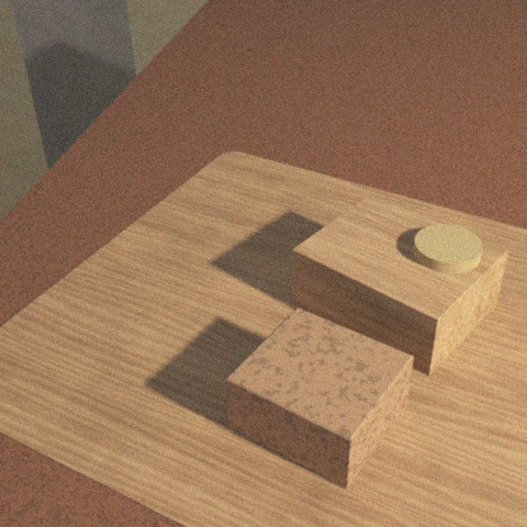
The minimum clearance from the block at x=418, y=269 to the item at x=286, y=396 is 2.5 centimeters.
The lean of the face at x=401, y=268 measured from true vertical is 90 degrees.
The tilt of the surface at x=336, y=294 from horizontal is 90 degrees.
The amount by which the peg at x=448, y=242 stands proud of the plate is 0.7 centimeters.
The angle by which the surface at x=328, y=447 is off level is 90 degrees.
